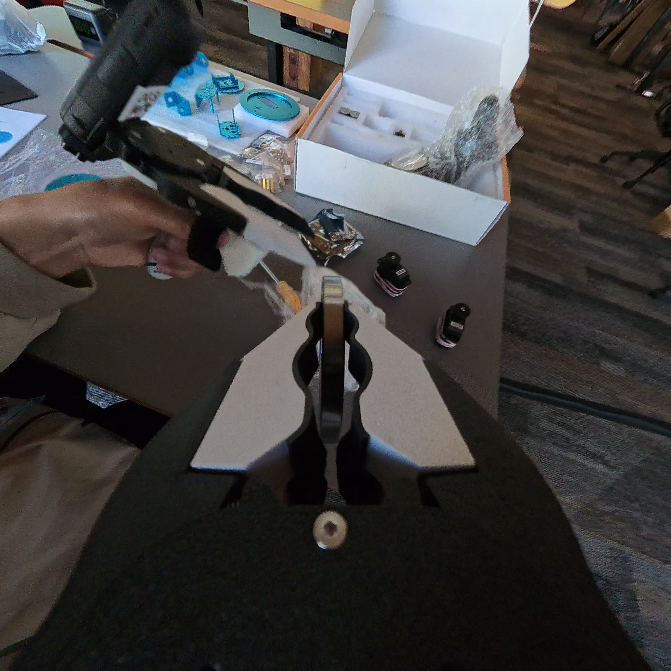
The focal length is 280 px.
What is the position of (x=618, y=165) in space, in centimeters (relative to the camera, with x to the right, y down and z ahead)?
(252.8, -151.7, 251.2)

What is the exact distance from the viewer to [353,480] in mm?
268

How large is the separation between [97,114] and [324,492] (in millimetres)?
340

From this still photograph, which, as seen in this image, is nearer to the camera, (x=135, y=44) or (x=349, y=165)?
(x=135, y=44)

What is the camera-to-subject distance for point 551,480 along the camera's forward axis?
1049 mm

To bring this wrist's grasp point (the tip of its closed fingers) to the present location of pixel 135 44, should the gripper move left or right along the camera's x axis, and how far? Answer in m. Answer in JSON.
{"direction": "left", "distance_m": 0.118}

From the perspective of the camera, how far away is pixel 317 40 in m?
1.10

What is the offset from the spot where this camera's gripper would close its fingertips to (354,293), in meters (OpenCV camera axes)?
(0.020, -0.029, 0.138)

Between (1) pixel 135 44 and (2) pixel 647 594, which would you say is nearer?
(1) pixel 135 44

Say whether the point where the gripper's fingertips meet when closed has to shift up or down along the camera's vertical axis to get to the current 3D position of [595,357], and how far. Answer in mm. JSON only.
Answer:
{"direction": "down", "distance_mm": 122}

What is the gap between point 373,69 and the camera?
582 millimetres

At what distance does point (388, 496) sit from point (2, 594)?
0.36 metres

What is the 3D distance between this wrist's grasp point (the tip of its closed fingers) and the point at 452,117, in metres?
0.47

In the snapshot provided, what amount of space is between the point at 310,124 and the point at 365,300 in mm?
344

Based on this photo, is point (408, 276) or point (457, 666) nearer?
point (457, 666)

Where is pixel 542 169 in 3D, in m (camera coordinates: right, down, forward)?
(1.672, -1.342, 2.274)

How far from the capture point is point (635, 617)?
0.88 metres

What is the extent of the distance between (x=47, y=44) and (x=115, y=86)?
2.652 feet

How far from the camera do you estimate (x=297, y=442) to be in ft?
0.23

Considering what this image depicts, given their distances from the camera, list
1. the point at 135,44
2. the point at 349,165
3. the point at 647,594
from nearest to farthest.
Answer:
the point at 135,44 < the point at 349,165 < the point at 647,594

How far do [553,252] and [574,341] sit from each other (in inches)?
25.66

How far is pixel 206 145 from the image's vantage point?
0.51 m

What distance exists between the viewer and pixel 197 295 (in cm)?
35.8

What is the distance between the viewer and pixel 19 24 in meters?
0.56

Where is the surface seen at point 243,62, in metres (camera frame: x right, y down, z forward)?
(-0.800, -2.376, 2.446)

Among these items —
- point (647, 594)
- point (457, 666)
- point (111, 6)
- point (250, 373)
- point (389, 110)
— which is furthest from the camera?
point (111, 6)
